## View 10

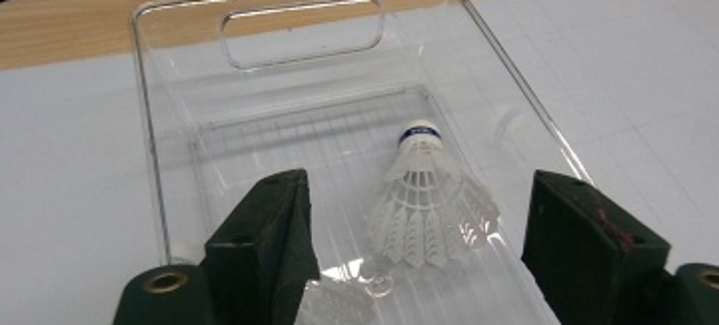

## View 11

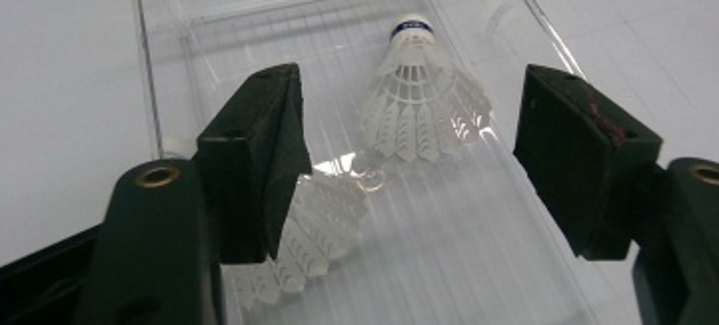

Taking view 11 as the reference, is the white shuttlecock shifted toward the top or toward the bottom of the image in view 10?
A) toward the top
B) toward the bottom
B
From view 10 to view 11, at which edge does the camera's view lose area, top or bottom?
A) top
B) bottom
A
